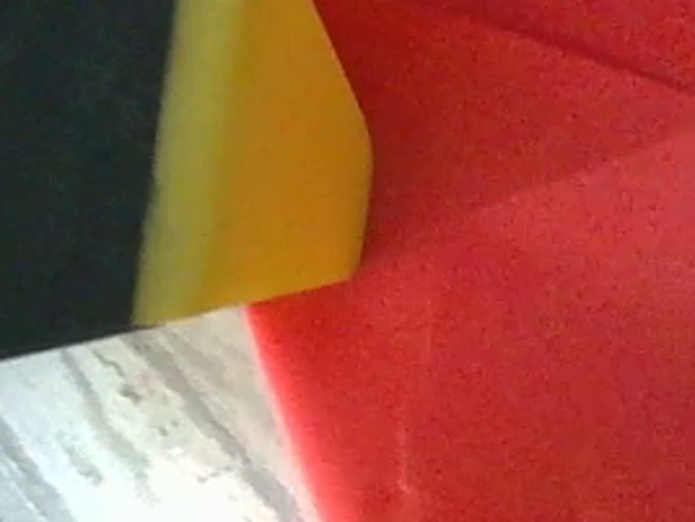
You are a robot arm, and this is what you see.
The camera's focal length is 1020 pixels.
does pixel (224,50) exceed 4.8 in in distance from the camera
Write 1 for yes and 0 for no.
0
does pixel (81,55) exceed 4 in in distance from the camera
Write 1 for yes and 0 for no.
0
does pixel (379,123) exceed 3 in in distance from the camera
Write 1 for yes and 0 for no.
1
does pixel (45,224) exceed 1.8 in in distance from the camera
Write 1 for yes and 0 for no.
1
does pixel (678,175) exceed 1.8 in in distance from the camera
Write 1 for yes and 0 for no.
1
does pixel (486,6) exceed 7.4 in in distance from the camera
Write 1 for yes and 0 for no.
0
